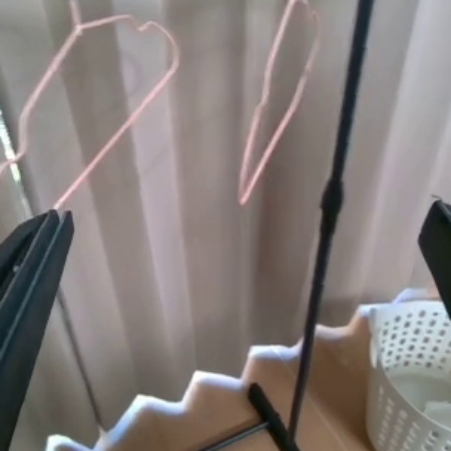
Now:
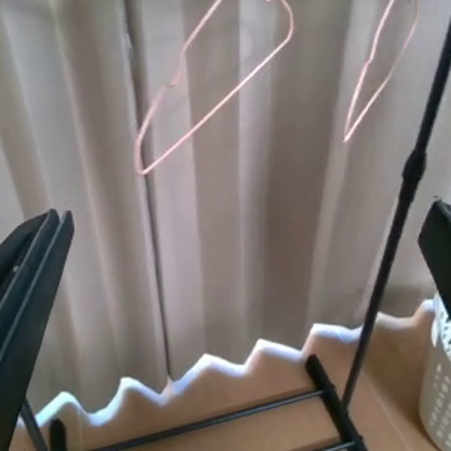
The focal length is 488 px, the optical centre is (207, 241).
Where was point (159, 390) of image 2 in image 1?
[92, 445]
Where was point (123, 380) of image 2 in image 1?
[51, 438]
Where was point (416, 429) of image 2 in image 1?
[366, 449]
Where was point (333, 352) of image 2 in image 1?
[274, 375]
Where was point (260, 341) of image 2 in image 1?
[197, 373]
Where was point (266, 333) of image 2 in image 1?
[201, 362]
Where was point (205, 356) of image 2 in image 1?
[138, 397]
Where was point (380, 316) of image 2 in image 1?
[318, 329]
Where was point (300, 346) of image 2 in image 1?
[239, 373]
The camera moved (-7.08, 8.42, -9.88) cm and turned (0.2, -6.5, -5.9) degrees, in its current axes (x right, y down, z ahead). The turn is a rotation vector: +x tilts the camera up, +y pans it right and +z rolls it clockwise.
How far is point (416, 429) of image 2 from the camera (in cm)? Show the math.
Same point in image 1: (366, 449)
Lens distortion: small
Without the rotation = (366, 449) rotated by (-0.2, 6.5, 5.9) degrees = (406, 479)
Shift in y = 479 - 429 = 50 px
Pixels from centre = 479 - 241 = 238 px
Depth = (focal length * move down - pixels from centre * move ahead) / shift = (488 * 8.42 - 238 * (-9.88)) / 50 = (4108.96 - (-2351.44)) / 50 = 6460.4 / 50 = 129.2 cm
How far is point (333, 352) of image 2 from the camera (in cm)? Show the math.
Same point in image 1: (274, 375)
Lens distortion: small
Without the rotation = (274, 375) rotated by (-0.2, 6.5, 5.9) degrees = (317, 389)
Shift in y = 389 - 352 = 37 px
Pixels from centre = 389 - 241 = 148 px
Depth = (focal length * move down - pixels from centre * move ahead) / shift = (488 * 8.42 - 148 * (-9.88)) / 37 = (4108.96 - (-1462.24)) / 37 = 5571.2 / 37 = 150.6 cm
